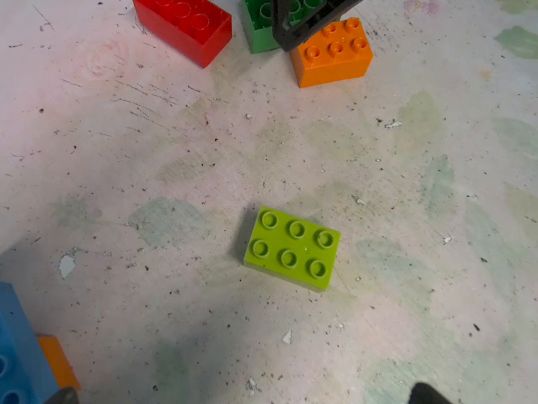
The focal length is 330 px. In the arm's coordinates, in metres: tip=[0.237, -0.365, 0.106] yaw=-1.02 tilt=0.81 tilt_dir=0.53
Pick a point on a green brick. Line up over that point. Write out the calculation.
Green brick: at (255, 28)
Spot straight below the gripper: (239, 359)
Error right in the image ≈ 0.010 m
Error up in the image ≈ 0.192 m
Image right, in the arm's axes = (cos(yaw), sin(yaw)) = (cos(-1.02), sin(-1.02)) = (0.523, -0.852)
Image up, in the arm's axes = (-sin(yaw), cos(yaw)) = (0.852, 0.523)
Move = error right * image right + error up * image up = 0.010 * (0.523, -0.852) + 0.192 * (0.852, 0.523) = (0.169, 0.092) m
Goal = tip + move = (0.237, -0.365) + (0.169, 0.092) = (0.406, -0.273) m
Distance to move = sqrt(0.169^2 + 0.092^2) = 0.192 m
Lined up already (within 0.02 m)? 0.192 >= 0.02, so no
